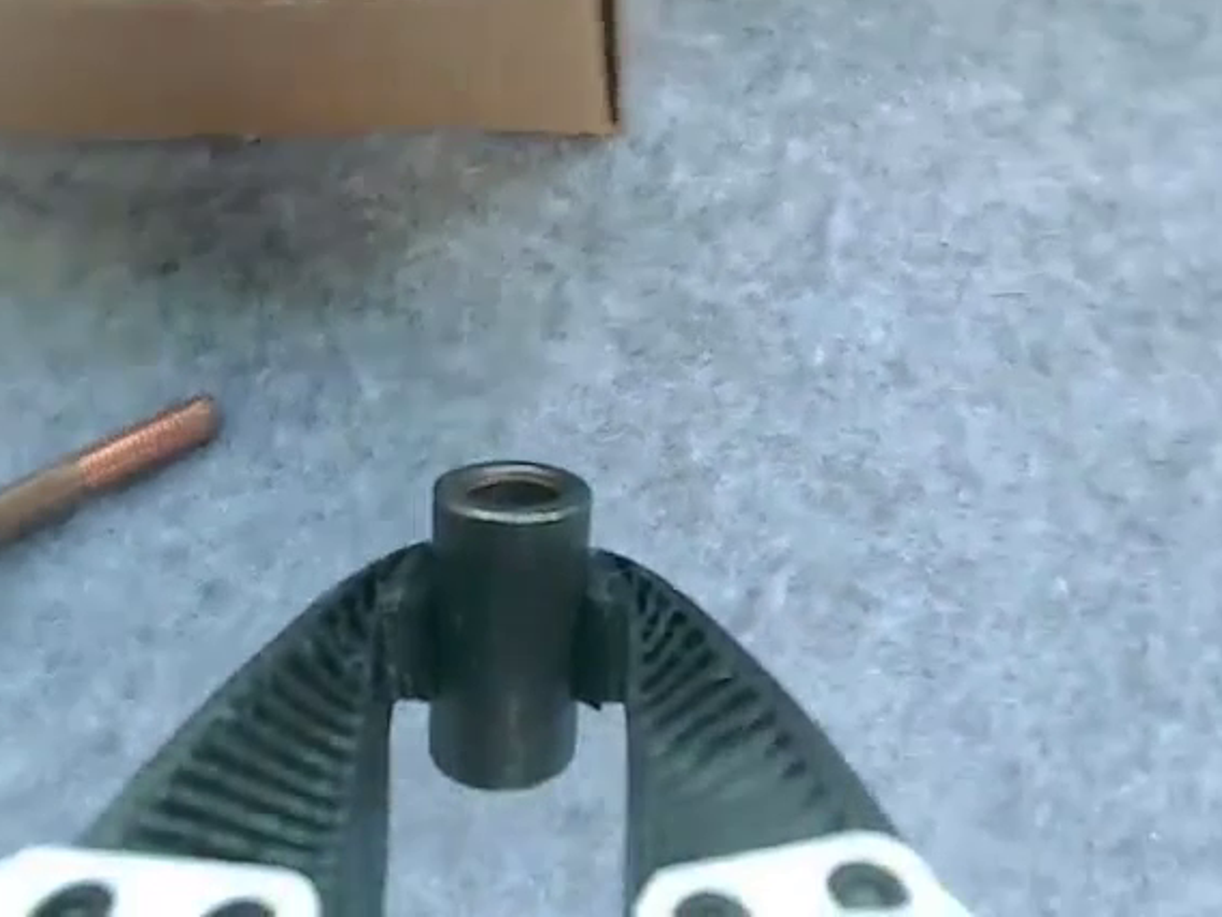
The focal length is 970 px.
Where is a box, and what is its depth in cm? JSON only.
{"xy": [263, 69], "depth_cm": 17.8}
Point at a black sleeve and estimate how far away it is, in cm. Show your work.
Pixel: (510, 528)
Edge pixels: (510, 461), (510, 788)
Apparent span = 788 − 461 = 327 px
Actual span ≈ 4.0 cm
Depth = focal length × actual span / apparent span = 970 × 4.0 / 327 = 11.9 cm
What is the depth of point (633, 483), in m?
0.20
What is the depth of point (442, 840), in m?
0.18
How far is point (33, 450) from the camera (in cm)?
20.9
